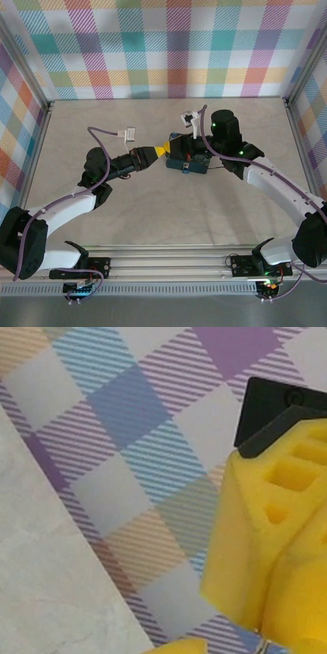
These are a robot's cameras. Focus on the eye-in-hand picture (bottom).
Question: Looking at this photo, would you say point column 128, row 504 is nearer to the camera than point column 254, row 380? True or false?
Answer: False.

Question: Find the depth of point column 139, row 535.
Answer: 775 mm or so.

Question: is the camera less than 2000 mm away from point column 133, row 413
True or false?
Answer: True.

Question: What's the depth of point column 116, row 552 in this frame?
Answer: The camera is 786 mm from point column 116, row 552.

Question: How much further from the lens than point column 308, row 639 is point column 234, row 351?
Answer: It's 622 mm deeper.

